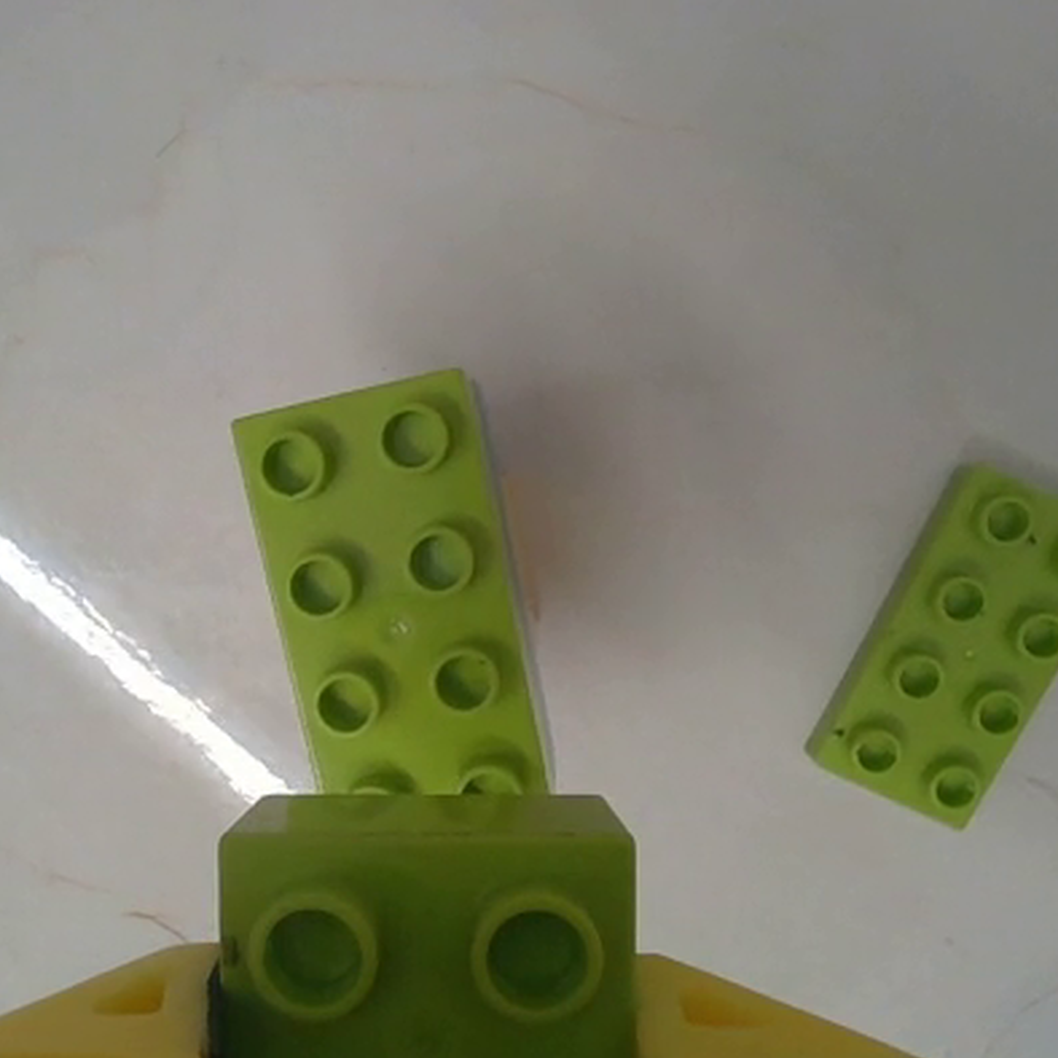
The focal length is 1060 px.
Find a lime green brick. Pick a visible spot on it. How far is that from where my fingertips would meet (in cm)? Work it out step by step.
Where the fingertips would meet: pixel (426, 1005), depth ≈ 9.4 cm
Lime green brick: pixel (430, 1029), depth ≈ 7.9 cm
Forward = object depth - fingertip depth = 7.9 - 9.4 = -1.5 cm
Right of the fingertips ≈ 0.0 cm
Down from the fingertips ≈ -0.4 cm
Straight-line distance = sqrt(forward^2 + right^2 + down^2) = sqrt((-1.5)^2 + 0.0^2 + (-0.4)^2) = 1.6 cm
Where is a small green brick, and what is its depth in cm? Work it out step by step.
Position in the image: (1002, 581)
Edges: (887, 797), (1051, 495)
Span in the image = sqrt((1051 - 887)^2 + (797 - 495)^2) = 344 px
Actual span ≈ 6.3 cm
Distance from the camera = focal length * actual span / span in the image = 1060 * 6.3 / 344 = 19.4 cm
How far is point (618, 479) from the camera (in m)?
0.210
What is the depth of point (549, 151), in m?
0.201
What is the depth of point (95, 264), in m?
0.216
